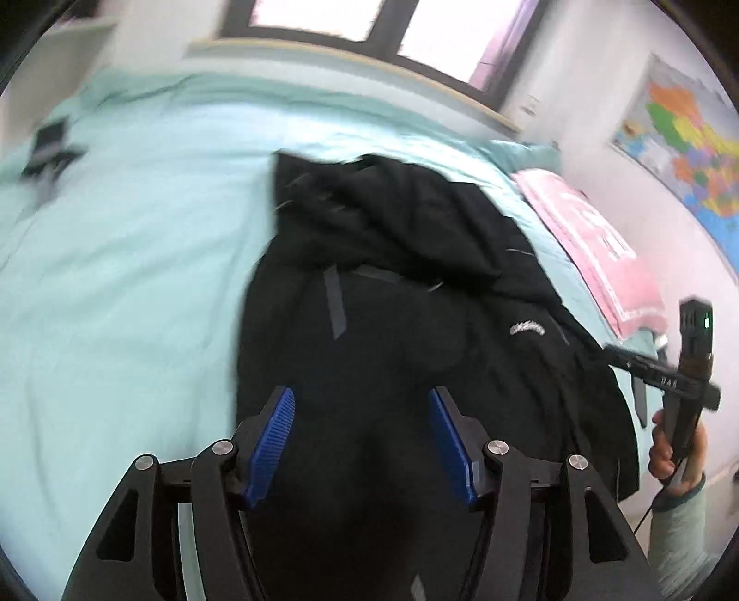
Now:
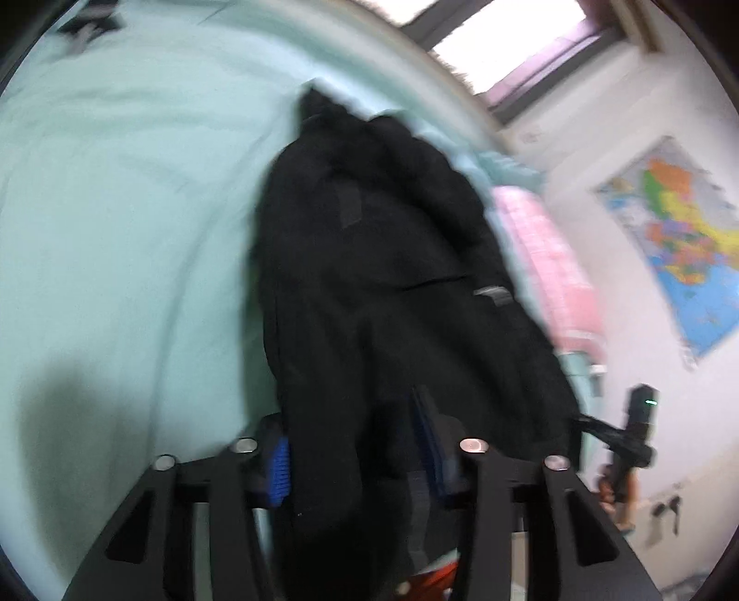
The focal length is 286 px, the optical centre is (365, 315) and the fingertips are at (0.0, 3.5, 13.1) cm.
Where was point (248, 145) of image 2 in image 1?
[223, 272]
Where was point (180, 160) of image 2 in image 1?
[158, 329]
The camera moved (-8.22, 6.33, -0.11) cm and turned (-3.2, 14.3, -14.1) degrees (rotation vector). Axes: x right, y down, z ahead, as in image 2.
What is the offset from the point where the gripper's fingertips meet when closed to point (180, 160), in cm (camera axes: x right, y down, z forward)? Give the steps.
Match in image 1: (158, 329)
Lens distortion: too large to triangulate
Estimated depth ≈ 14.2 cm
Right of the camera ≈ -12.5 cm
Down from the camera ≈ -10.5 cm
From the fingertips = (right, down, depth) - fingertips = (-12.5, -10.5, 14.2) - (0.0, 3.5, 13.1) = (-12.5, -14.0, 1.1) cm
Would the fingertips close on that exact spot? no
